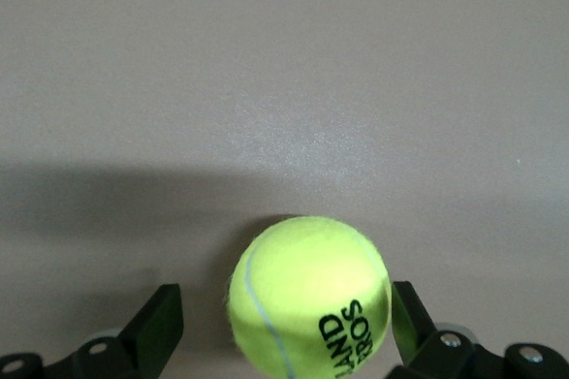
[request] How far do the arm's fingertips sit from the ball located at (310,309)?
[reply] About 3.8 cm
